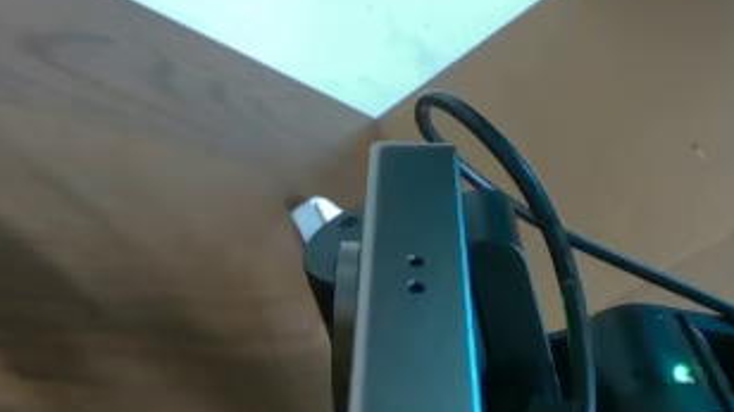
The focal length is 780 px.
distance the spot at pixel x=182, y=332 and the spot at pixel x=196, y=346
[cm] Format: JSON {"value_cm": 1.3}
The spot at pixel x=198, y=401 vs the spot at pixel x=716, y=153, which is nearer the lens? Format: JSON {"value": "spot at pixel x=198, y=401"}
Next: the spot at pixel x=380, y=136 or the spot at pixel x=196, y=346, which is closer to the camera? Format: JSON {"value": "spot at pixel x=196, y=346"}
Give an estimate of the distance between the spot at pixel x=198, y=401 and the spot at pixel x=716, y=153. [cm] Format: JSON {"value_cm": 72.1}
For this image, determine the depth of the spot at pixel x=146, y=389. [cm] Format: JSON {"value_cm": 43.6}
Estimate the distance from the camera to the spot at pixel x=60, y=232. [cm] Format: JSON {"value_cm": 45.4}
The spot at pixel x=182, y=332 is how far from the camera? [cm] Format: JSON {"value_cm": 49.5}
